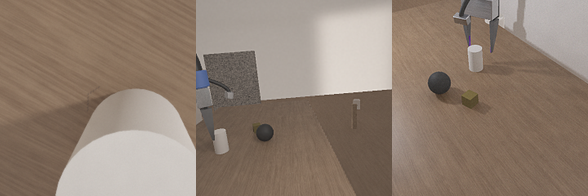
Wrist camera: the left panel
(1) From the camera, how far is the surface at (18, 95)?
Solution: 0.20 meters
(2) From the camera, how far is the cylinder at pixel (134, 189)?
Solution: 0.12 meters
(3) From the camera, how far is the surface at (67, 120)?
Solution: 0.20 meters
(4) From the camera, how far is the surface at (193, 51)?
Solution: 0.19 meters
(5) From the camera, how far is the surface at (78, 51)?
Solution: 0.19 meters
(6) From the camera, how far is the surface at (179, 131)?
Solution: 0.13 meters
